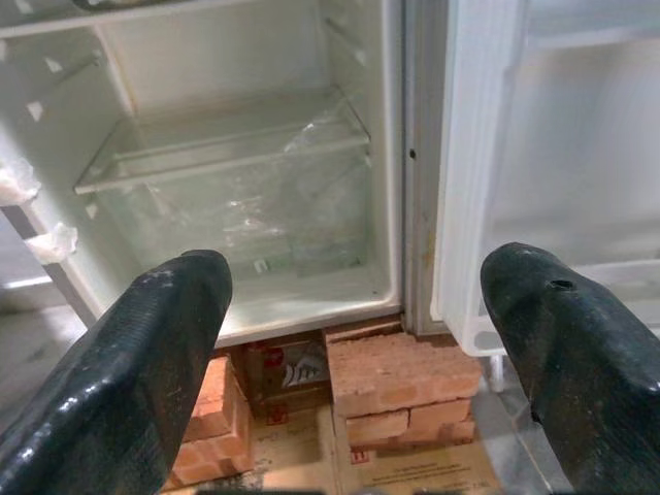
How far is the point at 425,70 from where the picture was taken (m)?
0.379 metres.
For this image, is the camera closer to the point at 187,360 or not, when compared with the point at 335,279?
Yes.
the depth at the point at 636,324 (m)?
0.064 metres.
